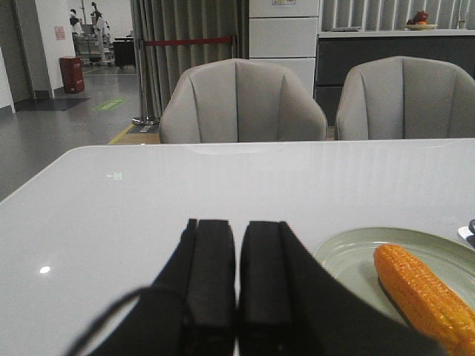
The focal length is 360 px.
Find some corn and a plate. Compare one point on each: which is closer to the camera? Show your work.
Corn: at (429, 304), depth ≈ 30.2 cm
Plate: at (345, 254), depth ≈ 42.3 cm
Comparison: 30.2 < 42.3
Closer: corn
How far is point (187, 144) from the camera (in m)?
0.893
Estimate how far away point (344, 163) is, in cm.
75.0
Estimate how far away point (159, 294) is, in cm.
7.5
